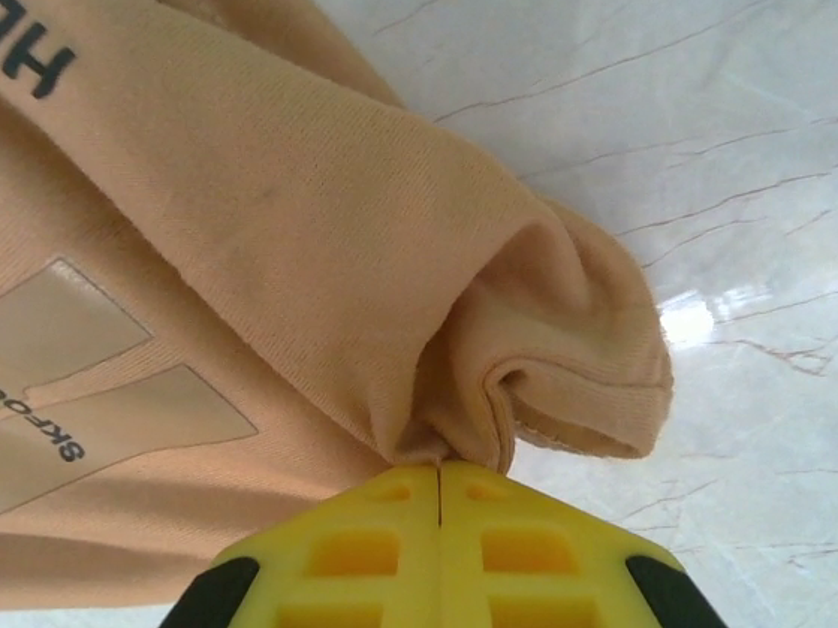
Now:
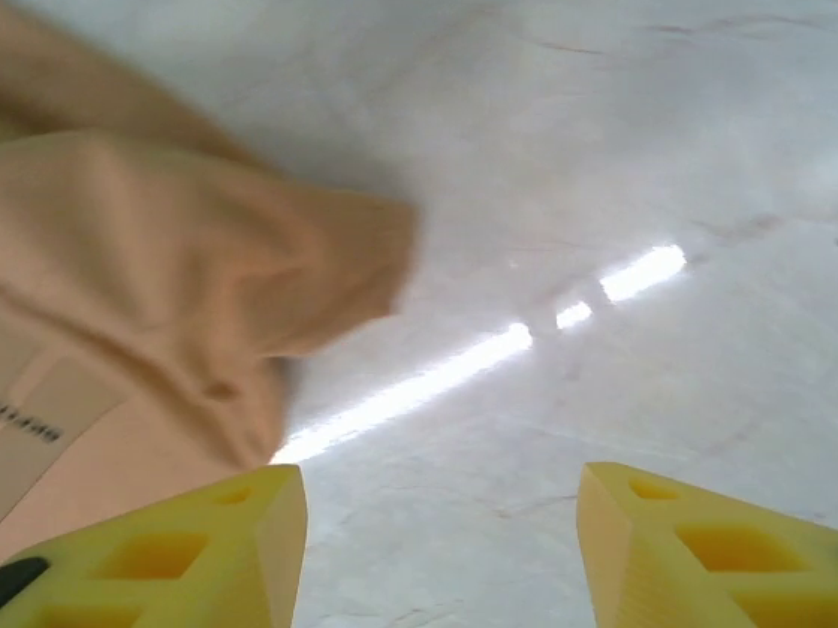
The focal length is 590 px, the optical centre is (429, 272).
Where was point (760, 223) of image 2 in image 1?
out of view
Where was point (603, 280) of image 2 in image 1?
out of view
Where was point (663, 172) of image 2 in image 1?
out of view
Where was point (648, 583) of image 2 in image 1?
on the gripper
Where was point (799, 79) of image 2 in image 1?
out of view
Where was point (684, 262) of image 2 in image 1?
out of view
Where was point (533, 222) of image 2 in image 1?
out of view
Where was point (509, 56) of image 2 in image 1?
out of view
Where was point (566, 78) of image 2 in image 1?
out of view
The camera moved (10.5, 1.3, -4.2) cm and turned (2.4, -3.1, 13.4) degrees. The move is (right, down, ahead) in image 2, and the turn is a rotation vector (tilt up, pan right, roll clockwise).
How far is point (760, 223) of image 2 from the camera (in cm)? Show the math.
Match in image 1: out of view, so can't triangulate
Estimated depth ≈ 14.0 cm
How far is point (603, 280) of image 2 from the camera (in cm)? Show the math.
Match in image 1: out of view, so can't triangulate
Estimated depth ≈ 14.6 cm
